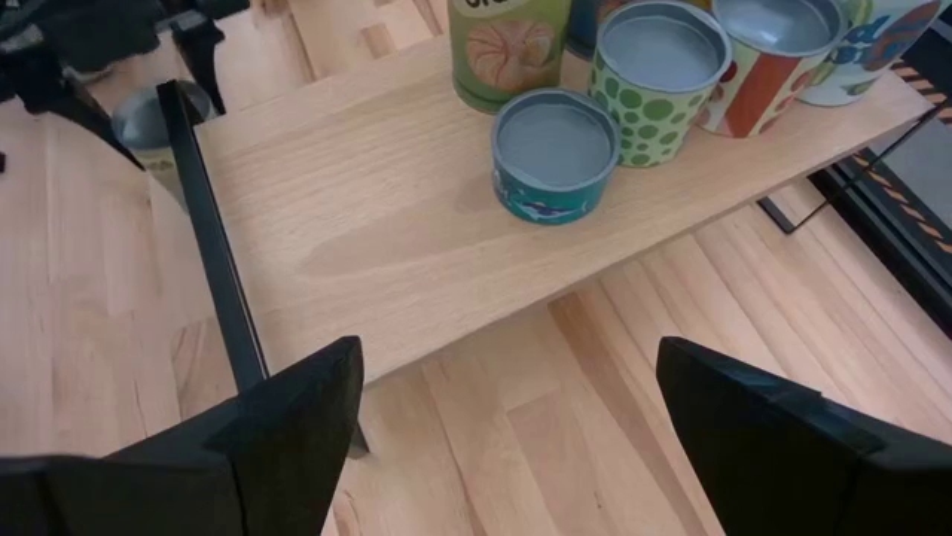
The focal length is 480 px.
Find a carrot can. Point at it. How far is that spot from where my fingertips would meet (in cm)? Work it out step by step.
Where the fingertips would meet: pixel (517, 353), depth ~ 10.9 cm
Carrot can: pixel (507, 32), depth ~ 23.7 cm
Forward = object depth - fingertip depth = 23.7 - 10.9 = 12.8 cm
Right of the fingertips ~ 0.8 cm
Down from the fingertips ~ -13.6 cm
Straight-line distance = sqrt(forward**2 + right**2 + down**2) = sqrt(12.8**2 + 0.8**2 + (-13.6)**2) = 18.7 cm
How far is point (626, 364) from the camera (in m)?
0.368
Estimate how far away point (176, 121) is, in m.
0.262
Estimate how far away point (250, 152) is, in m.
0.283
